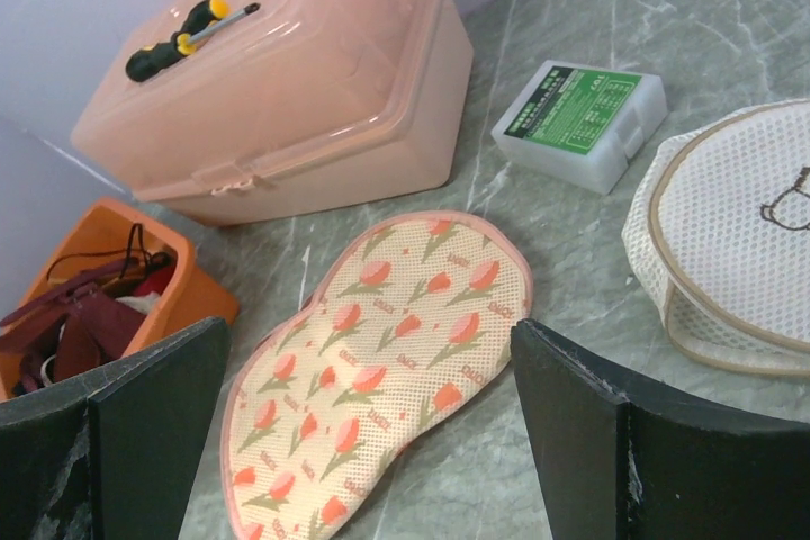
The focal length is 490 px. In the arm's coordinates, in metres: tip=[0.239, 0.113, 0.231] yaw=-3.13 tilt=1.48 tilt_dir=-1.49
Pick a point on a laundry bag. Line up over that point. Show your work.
Laundry bag: at (738, 235)
Where the gripper would land: (583, 461)
Error right in the picture ≈ 0.121 m
Error up in the picture ≈ 0.104 m
Picture right, in the arm's axes = (cos(yaw), sin(yaw)) = (cos(-3.13), sin(-3.13)) = (-1.000, -0.012)
Picture up, in the arm's axes = (-sin(yaw), cos(yaw)) = (0.012, -1.000)
Move = error right × picture right + error up × picture up = 0.121 × (-1.000, -0.012) + 0.104 × (0.012, -1.000) = (-0.120, -0.105) m
Target = tip + move = (0.239, 0.113) + (-0.120, -0.105) = (0.119, 0.008) m
Distance to move = √((-0.120)² + (-0.105)²) = 0.159 m
Lined up before the move (within 0.02 m)? 0.159 ≥ 0.02, so no
